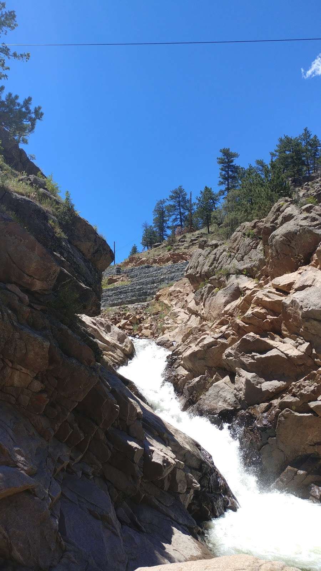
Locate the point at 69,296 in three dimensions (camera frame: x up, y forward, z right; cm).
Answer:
(-27, 898, -217)

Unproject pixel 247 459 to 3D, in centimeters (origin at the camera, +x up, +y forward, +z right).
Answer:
(-596, 1285, 298)

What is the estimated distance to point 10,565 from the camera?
513 centimetres

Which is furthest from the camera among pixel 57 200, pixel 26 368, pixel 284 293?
pixel 284 293

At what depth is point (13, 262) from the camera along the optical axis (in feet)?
25.2

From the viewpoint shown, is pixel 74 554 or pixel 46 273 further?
pixel 46 273

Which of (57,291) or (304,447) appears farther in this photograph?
(304,447)

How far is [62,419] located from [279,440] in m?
8.17

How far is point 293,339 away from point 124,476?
316 inches

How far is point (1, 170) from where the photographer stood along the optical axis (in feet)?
32.0

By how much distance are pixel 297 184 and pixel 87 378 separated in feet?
151

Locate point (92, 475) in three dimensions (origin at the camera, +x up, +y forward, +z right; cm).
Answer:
(-392, 776, -140)

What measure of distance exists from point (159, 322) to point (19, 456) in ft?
62.7

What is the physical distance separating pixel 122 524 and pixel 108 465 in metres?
1.17

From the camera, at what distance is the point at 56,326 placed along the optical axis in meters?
8.13

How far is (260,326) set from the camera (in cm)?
1470

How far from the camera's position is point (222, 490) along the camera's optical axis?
10.9 m

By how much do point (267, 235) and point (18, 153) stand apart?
11.3 m

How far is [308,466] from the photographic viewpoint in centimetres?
1179

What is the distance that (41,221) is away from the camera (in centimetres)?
931

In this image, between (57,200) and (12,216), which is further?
(57,200)

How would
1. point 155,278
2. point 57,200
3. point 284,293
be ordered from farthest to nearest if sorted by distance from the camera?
point 155,278
point 284,293
point 57,200

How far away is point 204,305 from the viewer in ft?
66.7
